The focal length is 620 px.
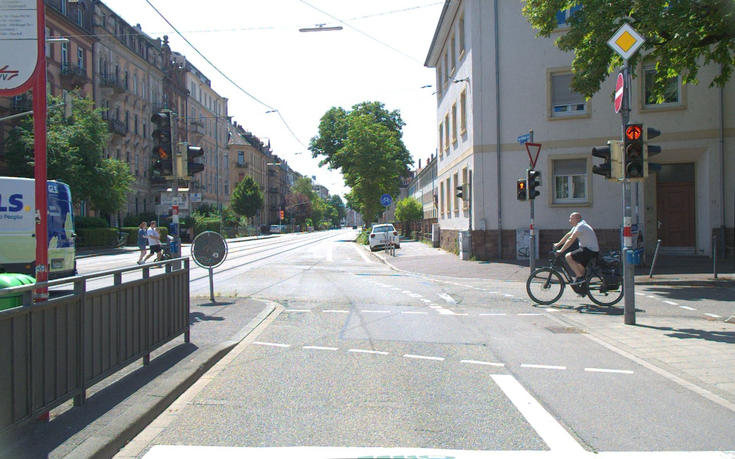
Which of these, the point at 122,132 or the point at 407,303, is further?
the point at 122,132

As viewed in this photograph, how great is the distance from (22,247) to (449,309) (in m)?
9.20

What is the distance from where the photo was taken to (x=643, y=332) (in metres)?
8.95

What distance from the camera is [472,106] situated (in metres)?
23.4

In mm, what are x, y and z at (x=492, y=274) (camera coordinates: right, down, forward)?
(3706, 1456, 19276)

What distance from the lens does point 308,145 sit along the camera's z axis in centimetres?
6116

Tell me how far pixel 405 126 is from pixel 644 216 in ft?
145

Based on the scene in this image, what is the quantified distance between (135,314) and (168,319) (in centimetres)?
94

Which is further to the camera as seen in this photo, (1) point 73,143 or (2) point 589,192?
(1) point 73,143

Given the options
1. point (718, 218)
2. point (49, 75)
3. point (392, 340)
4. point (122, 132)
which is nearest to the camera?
point (49, 75)

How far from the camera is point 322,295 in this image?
13261 mm

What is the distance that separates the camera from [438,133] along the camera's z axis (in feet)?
114

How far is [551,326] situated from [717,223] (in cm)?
1351

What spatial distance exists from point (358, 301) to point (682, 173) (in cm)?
1451

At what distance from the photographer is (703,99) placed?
20.3m

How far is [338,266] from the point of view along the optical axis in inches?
907

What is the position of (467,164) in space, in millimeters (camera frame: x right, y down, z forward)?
(3750, -2309, 24554)

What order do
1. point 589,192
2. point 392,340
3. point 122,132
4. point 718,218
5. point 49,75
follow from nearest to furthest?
point 49,75
point 392,340
point 718,218
point 589,192
point 122,132

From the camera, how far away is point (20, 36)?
440 centimetres

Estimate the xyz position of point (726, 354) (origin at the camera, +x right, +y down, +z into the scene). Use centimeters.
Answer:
(422, 146, 737)

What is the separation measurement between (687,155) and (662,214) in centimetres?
211

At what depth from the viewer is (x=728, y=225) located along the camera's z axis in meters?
20.0
